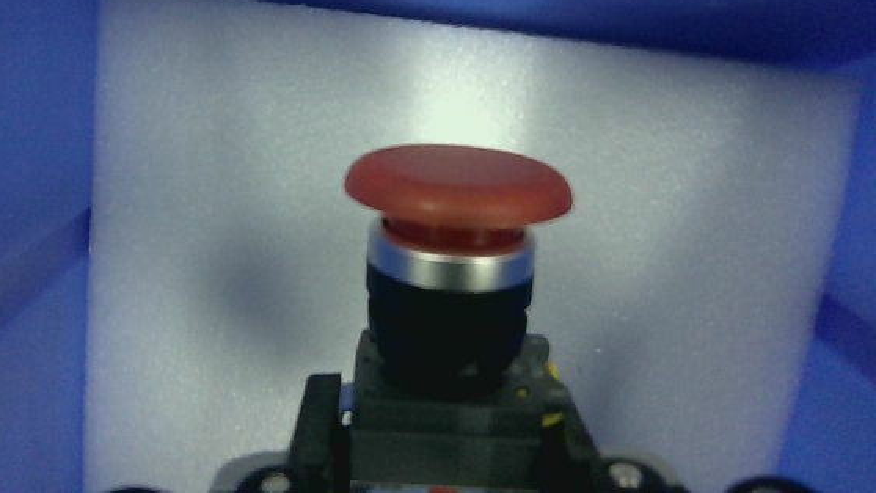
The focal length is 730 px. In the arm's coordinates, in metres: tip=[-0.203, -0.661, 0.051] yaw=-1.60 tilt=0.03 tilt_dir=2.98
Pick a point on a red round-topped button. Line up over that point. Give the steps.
Red round-topped button: at (445, 197)
Spot straight below the gripper: (430, 416)
Error right in the image ≈ 0.001 m
Error up in the image ≈ 0.054 m
Image right, in the arm's axes = (cos(yaw), sin(yaw)) = (cos(-1.60), sin(-1.60)) = (-0.029, -1.000)
Image up, in the arm's axes = (-sin(yaw), cos(yaw)) = (1.000, -0.029)
Move = error right * image right + error up * image up = 0.001 * (-0.029, -1.000) + 0.054 * (1.000, -0.029) = (0.054, -0.003) m
Target = tip + move = (-0.203, -0.661) + (0.054, -0.003) = (-0.149, -0.664) m
Distance to move = sqrt(0.054^2 + (-0.003)^2) = 0.054 m
Already lined up (within 0.02 m)? 0.054 >= 0.02, so no
